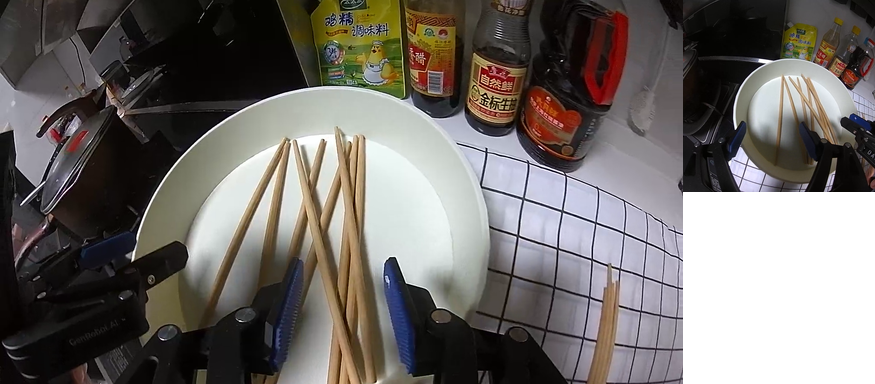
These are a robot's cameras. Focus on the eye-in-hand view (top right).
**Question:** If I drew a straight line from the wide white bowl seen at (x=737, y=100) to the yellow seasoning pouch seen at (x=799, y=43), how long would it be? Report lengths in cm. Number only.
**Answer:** 31.1

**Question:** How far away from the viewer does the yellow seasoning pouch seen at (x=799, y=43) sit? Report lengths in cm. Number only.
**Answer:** 30.7

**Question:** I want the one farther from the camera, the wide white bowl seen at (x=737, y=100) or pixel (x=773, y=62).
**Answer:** pixel (x=773, y=62)

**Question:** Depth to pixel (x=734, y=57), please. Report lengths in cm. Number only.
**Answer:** 34.5

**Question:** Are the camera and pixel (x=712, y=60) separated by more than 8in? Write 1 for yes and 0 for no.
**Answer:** 1

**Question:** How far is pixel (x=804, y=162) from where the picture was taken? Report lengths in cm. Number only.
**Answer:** 14.7

